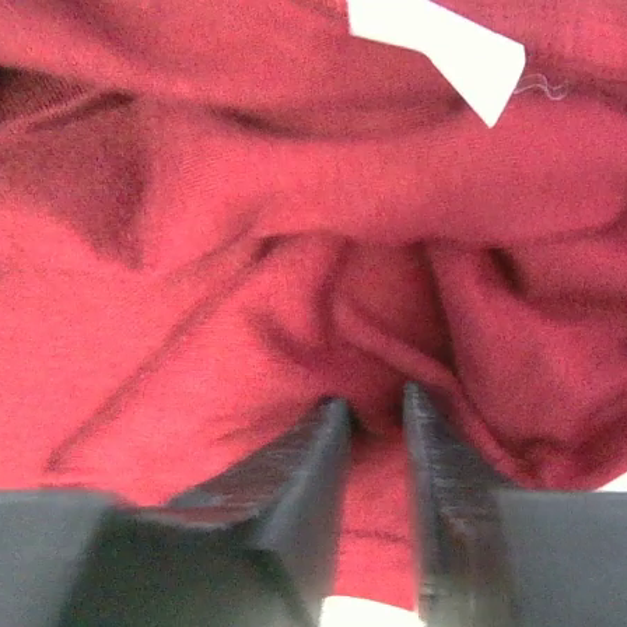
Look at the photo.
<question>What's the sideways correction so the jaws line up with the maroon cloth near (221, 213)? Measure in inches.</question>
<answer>Left 1.2 in</answer>
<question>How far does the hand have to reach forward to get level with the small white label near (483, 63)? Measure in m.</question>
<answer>~0.025 m</answer>
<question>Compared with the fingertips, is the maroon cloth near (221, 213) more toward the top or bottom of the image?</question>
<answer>Top</answer>
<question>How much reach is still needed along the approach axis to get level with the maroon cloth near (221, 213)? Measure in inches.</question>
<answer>~0.5 in</answer>
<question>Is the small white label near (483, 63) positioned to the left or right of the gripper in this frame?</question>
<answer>Right</answer>
